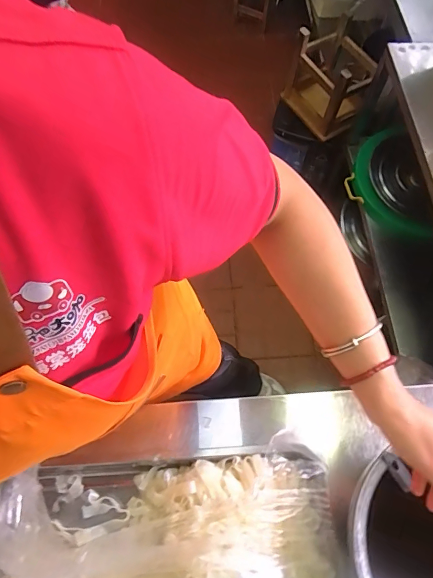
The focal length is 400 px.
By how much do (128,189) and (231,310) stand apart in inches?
54.81

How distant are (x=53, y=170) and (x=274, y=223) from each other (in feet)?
0.794

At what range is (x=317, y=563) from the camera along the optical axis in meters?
0.543

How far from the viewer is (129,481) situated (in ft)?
2.077

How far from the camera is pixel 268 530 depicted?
21.02 inches

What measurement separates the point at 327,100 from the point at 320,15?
92.9 cm

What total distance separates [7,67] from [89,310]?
0.441 ft

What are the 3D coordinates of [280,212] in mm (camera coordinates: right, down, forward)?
(59, -71, 372)

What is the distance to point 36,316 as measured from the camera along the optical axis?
21.8 centimetres

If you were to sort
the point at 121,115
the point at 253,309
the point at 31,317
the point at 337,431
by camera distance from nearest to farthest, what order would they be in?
the point at 121,115
the point at 31,317
the point at 337,431
the point at 253,309

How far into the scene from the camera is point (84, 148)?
0.580 ft

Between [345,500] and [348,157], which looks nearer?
[345,500]

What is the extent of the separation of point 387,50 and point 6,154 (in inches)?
46.59

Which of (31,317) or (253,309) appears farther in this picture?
(253,309)

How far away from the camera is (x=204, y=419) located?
0.672 m

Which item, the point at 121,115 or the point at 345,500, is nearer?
the point at 121,115

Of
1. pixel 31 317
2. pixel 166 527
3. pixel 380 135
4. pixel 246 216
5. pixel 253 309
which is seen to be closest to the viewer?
pixel 31 317

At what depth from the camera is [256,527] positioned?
0.531 m

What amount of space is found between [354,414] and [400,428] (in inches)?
12.47

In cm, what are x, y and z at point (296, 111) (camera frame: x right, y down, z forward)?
(28.1, -62.2, 141.1)

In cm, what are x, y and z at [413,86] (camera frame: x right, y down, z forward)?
(53.8, -55.1, 109.5)

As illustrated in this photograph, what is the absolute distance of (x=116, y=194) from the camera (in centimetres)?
19.7

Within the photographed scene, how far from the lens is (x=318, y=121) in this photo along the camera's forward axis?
4.540 ft
